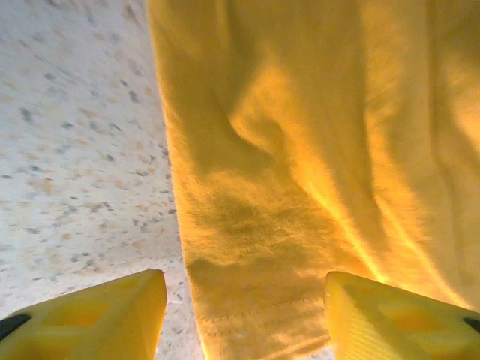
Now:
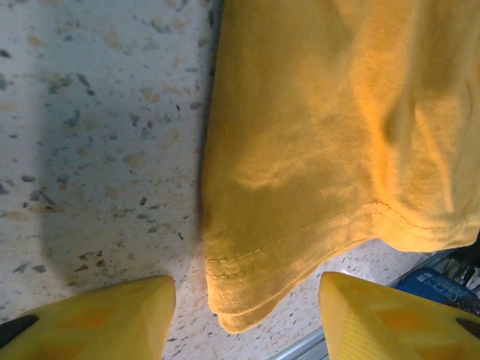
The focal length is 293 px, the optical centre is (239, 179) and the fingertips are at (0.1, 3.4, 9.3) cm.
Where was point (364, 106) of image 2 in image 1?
[321, 199]
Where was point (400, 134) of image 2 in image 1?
[362, 220]
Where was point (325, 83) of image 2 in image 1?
[259, 191]
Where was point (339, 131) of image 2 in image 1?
[301, 221]
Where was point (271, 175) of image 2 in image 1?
[235, 257]
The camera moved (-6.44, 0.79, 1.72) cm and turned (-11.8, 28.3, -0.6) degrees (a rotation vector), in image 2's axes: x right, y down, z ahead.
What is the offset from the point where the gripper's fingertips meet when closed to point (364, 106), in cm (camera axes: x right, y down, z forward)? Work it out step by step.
Same point in image 1: (321, 199)
Lens distortion: small
With the camera's turn undone = (321, 199) rotated by (11.8, -28.3, 0.6) degrees = (173, 137)
Shift in x = 173 − 364 = -191 px
Pixels from centre = 173 − 239 = -66 px
Depth = (focal length × move right − pixels from centre × move ahead) ÷ shift = (293 × (-6.44) − (-66) × 1.72) ÷ (-191) = (-1886.92 − (-113.52)) ÷ (-191) = -1773.4 ÷ (-191) = 9.3 cm
Right of the camera = (x − centre x) × depth ÷ focal length = (364 − 239) × 9.3 ÷ 293 = 4.0 cm
Down from the camera = (y − centre y) × depth ÷ focal length = (106 − 179) × 9.3 ÷ 293 = -2.3 cm
Offset = (right, down, depth) − fingertips = (4.0, -2.3, 9.3) − (0.1, 3.4, 9.3) = (3.9, -5.7, 0.0) cm
Between the fingers? no
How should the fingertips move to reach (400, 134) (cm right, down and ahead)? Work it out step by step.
Same point in image 1: (362, 220)
Lens distortion: small
With the camera's turn undone = (362, 220) rotated by (11.8, -28.3, 0.6) degrees = (210, 158)
Shift in x = 210 − 400 = -190 px
Pixels from centre = 210 − 239 = -29 px
Depth = (focal length × move right − pixels from centre × move ahead) ÷ shift = (293 × (-6.44) − (-29) × 1.72) ÷ (-190) = (-1886.92 − (-49.88)) ÷ (-190) = -1837.04 ÷ (-190) = 9.7 cm
Right of the camera = (x − centre x) × depth ÷ focal length = (400 − 239) × 9.7 ÷ 293 = 5.3 cm
Down from the camera = (y − centre y) × depth ÷ focal length = (134 − 179) × 9.7 ÷ 293 = -1.5 cm
Offset = (right, down, depth) − fingertips = (5.3, -1.5, 9.7) − (0.1, 3.4, 9.3) = (5.2, -4.9, 0.4) cm
Between the fingers? no
